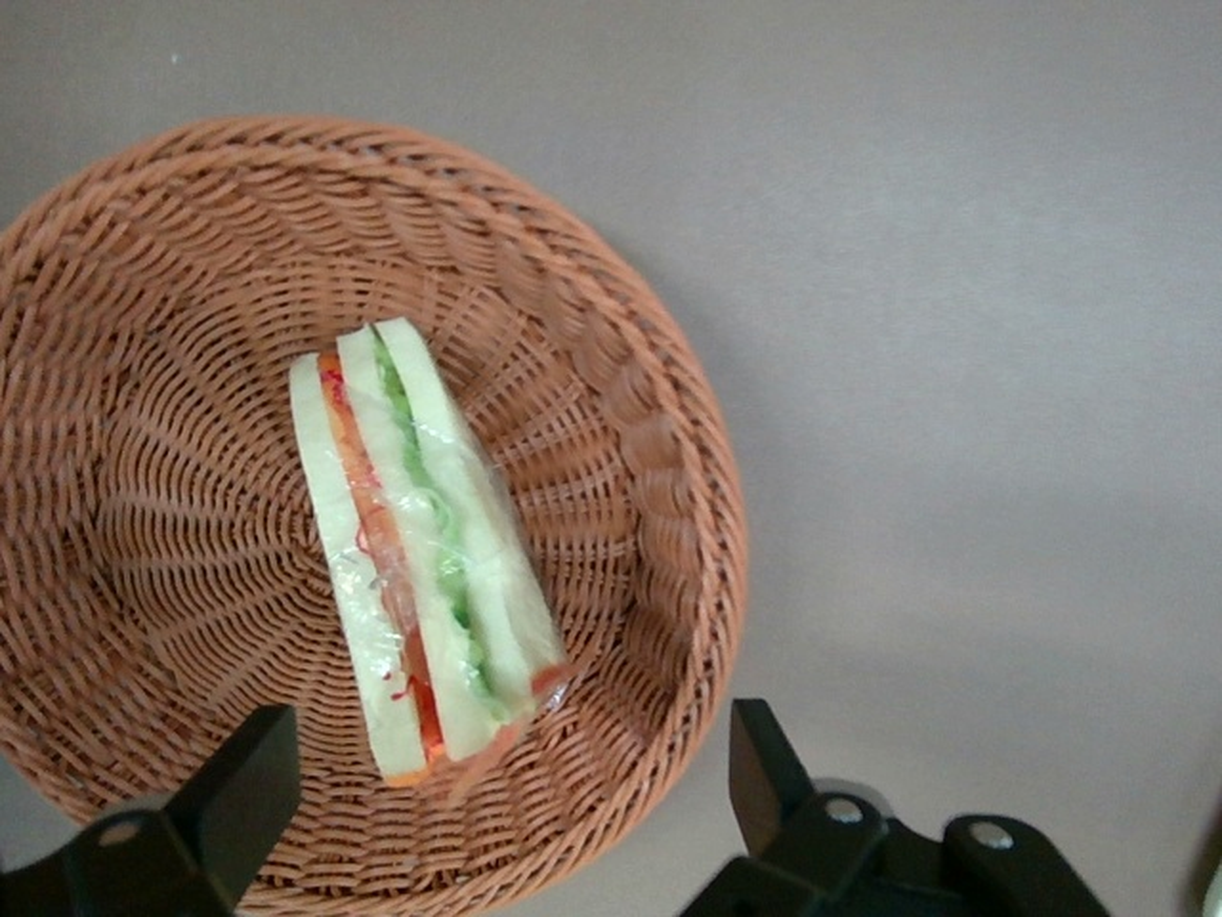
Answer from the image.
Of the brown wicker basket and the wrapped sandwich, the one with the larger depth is the brown wicker basket.
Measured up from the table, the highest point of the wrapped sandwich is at 113 mm.
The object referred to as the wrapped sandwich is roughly 147 mm long.
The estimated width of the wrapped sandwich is 56 mm.
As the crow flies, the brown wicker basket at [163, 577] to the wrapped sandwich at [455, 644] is 172 mm.
